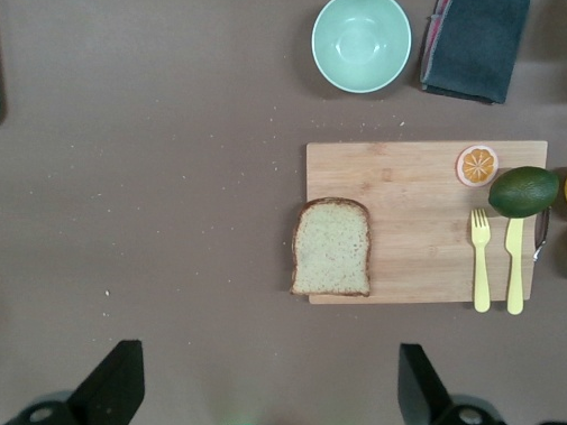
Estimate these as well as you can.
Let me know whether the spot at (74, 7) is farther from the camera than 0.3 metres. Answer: Yes.
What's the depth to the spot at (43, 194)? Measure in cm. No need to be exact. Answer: Depth: 64 centimetres.
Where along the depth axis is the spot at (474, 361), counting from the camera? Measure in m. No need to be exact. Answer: Roughly 0.67 metres from the viewpoint.
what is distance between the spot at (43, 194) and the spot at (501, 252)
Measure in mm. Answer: It's about 666 millimetres.
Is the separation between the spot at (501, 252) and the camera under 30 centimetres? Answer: No.
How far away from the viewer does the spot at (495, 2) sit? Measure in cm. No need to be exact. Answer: Close to 52 centimetres.
